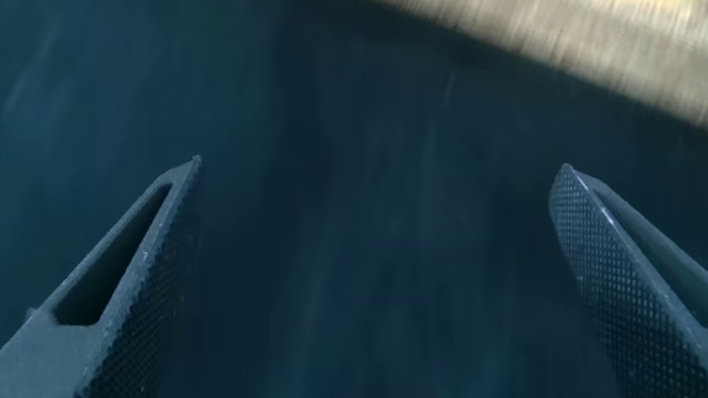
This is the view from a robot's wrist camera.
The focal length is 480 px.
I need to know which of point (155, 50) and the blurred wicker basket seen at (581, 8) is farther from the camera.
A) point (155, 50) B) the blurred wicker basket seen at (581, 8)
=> A
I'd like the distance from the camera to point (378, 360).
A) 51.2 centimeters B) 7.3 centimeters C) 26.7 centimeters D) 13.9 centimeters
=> C
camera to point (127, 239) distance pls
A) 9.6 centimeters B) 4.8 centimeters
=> A
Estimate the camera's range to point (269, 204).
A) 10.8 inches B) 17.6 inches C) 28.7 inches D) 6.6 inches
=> A
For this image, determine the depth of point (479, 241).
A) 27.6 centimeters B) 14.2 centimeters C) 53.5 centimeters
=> A
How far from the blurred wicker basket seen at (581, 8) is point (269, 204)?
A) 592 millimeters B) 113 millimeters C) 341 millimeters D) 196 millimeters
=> D
